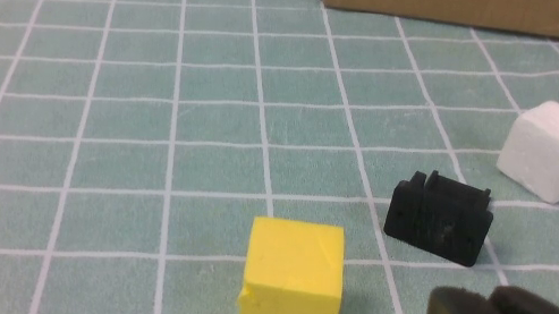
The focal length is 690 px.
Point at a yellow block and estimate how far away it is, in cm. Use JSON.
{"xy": [291, 283], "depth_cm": 24.0}
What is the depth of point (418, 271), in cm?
29.4
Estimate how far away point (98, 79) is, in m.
0.401
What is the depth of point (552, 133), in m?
0.316
